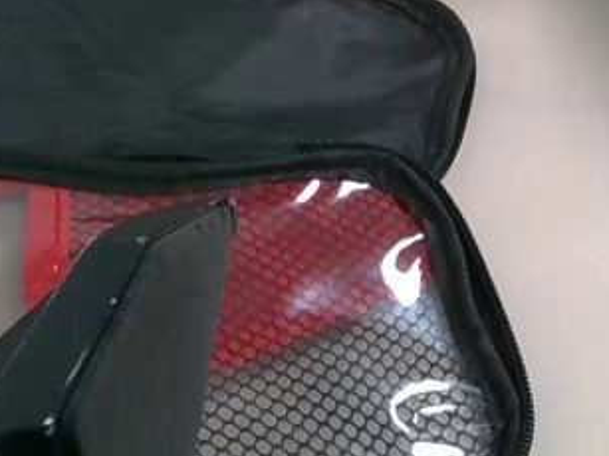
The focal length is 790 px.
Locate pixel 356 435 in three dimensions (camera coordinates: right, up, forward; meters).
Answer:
(0.014, -0.053, 0.206)

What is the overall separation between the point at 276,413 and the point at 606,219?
0.126 metres

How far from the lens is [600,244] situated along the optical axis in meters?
0.245

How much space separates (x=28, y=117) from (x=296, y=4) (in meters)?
0.113

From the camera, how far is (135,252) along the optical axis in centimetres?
7.8

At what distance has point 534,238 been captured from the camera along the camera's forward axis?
0.248m

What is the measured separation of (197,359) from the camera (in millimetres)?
94

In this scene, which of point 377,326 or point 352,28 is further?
point 352,28

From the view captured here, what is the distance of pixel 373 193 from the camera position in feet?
0.822

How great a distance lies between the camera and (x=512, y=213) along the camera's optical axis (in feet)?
0.838

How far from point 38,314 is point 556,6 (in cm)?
30.3

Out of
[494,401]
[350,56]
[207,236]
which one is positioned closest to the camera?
[207,236]

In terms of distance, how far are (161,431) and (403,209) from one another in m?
0.173

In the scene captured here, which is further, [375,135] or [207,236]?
[375,135]

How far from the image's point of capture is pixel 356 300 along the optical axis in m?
0.229

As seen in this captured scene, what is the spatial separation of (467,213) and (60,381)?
205 mm

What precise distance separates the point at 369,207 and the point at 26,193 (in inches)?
4.28

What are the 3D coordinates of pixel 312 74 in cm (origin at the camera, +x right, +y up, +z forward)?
(0.3, 5.8, 29.5)

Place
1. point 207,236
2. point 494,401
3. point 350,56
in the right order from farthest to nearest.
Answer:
point 350,56
point 494,401
point 207,236

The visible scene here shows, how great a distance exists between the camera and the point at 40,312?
74 millimetres

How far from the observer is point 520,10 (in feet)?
1.065

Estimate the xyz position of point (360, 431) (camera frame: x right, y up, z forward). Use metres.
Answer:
(0.015, -0.052, 0.206)
